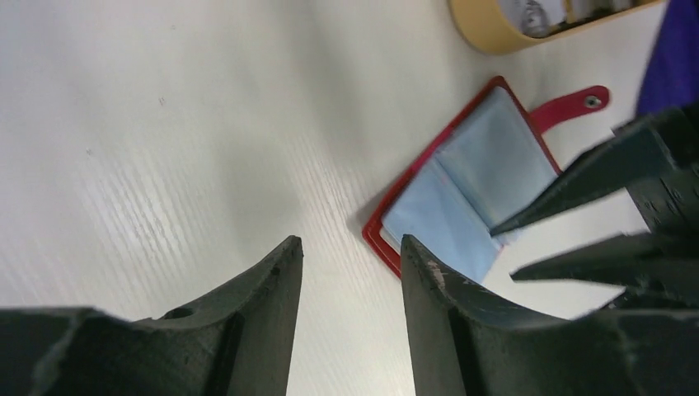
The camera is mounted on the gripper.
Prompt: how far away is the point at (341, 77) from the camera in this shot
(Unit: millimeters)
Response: 219 mm

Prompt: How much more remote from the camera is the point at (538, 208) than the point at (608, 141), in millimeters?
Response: 36 mm

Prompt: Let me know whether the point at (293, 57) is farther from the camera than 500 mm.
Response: No

